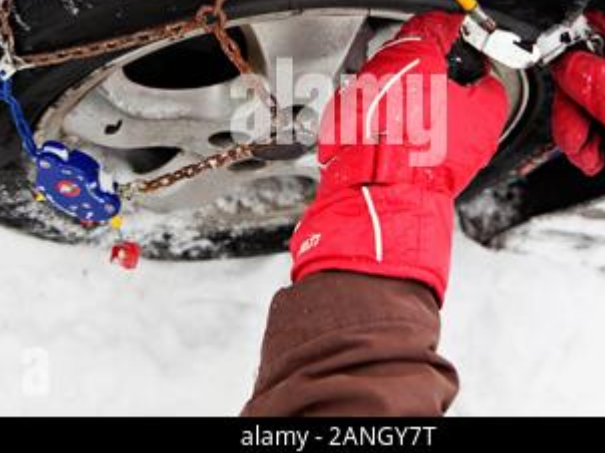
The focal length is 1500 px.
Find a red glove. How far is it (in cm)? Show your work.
Pixel: (399, 161)
Edge pixels: (353, 269), (459, 15)
Size in pixels = √((459 − 353)² + (269 − 15)²) = 275 px
Actual size ≈ 22.1 cm
Distance = focal length × actual size / size in pixels = 1500 × 22.1 / 275 = 120.5 cm
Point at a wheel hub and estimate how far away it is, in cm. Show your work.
Pixel: (213, 103)
Edge pixels: (41, 139), (521, 75)
Size in pixels = √((521 − 41)² + (139 − 75)²) = 484 px
Actual size ≈ 46.5 cm
Distance = focal length × actual size / size in pixels = 1500 × 46.5 / 484 = 144.1 cm
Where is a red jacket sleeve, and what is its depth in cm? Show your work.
Pixel: (353, 349)
Edge pixels: (261, 353), (435, 347)
Size in pixels = √((435 − 261)² + (353 − 347)²) = 174 px
Actual size ≈ 12.6 cm
Distance = focal length × actual size / size in pixels = 1500 × 12.6 / 174 = 108.6 cm
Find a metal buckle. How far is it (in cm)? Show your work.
Pixel: (499, 45)
Edge pixels: (461, 27), (535, 63)
Size in pixels = √((535 − 461)² + (63 − 27)²) = 82 px
Actual size ≈ 6.7 cm
Distance = focal length × actual size / size in pixels = 1500 × 6.7 / 82 = 122.6 cm
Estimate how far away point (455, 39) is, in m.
1.247
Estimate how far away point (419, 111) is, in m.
1.211
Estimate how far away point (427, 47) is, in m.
1.231
